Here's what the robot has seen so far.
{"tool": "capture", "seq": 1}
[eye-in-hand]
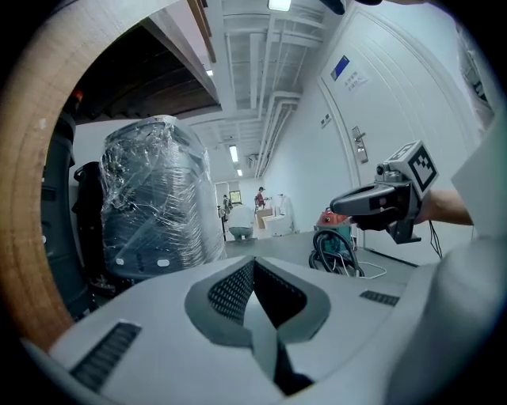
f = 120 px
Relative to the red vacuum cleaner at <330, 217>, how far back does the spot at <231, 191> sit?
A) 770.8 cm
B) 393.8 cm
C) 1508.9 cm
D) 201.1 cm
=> B
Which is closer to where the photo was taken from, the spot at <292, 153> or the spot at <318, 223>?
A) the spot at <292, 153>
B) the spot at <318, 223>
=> B
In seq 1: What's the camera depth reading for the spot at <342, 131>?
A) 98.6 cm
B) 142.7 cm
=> A
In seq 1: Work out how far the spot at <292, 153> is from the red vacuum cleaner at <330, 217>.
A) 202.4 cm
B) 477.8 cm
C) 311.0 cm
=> A
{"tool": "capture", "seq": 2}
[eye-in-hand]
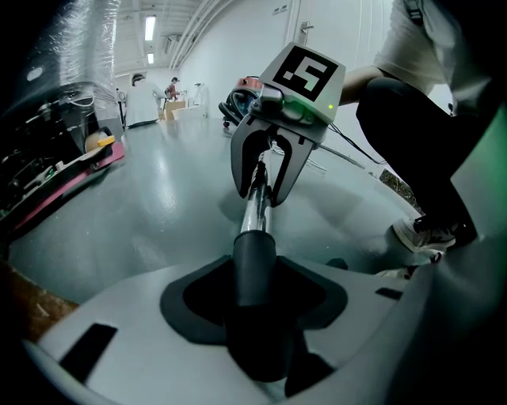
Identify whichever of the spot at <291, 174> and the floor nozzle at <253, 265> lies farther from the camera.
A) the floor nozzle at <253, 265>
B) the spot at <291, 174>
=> B
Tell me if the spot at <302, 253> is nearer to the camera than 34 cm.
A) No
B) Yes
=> B
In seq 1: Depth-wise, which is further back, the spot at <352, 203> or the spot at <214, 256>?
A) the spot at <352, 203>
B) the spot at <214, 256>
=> B
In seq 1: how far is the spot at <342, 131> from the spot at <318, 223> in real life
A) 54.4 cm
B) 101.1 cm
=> B
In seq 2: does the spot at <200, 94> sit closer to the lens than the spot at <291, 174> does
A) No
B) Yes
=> A
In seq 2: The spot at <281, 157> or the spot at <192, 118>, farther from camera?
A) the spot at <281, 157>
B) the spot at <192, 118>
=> B
